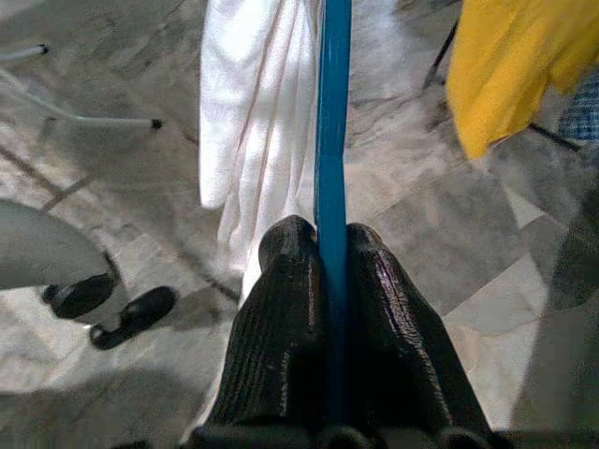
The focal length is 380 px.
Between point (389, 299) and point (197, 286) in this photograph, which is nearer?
point (389, 299)

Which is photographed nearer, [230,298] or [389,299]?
[389,299]

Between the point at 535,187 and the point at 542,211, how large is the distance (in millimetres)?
74

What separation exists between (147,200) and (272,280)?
0.914 metres

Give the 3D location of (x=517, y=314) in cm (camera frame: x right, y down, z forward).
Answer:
(48.7, 21.1, 84.0)

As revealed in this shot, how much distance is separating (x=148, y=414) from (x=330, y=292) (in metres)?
0.764

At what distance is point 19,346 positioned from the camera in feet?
2.423

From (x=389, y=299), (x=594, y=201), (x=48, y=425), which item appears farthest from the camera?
(x=594, y=201)

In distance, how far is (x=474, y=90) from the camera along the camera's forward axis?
0.758 meters

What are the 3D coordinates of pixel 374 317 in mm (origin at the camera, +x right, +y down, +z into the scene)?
(13, 17, 64)

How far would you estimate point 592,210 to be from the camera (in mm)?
965

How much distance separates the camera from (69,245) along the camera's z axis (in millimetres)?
429

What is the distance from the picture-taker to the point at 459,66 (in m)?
0.724

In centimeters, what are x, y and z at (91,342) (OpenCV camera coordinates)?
(-39.4, 23.4, 71.9)

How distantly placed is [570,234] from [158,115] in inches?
43.35

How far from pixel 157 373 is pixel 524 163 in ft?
3.417

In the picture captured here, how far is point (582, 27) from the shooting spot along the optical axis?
0.675m

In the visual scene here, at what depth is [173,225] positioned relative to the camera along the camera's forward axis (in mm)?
882

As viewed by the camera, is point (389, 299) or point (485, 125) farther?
point (485, 125)

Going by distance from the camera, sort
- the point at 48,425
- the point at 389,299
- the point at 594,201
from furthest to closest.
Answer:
the point at 594,201, the point at 48,425, the point at 389,299

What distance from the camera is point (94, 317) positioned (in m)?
0.527

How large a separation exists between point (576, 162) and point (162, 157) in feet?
3.655

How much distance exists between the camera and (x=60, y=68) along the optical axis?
108.2 centimetres
